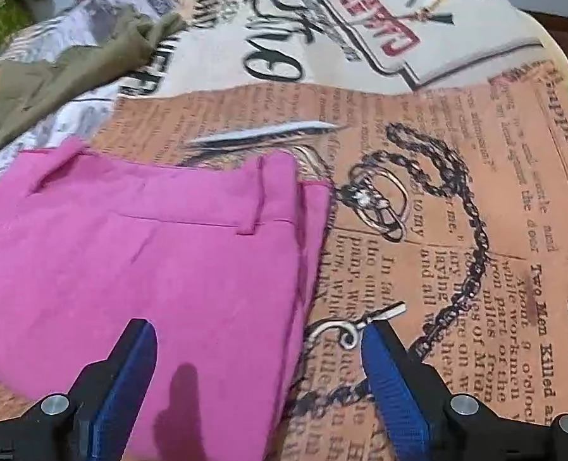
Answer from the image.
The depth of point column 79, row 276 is 7.1 inches.
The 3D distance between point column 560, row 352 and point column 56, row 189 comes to 12.6 inches.
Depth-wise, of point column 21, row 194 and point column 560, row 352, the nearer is point column 560, row 352.
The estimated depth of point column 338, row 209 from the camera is 8.8 inches.
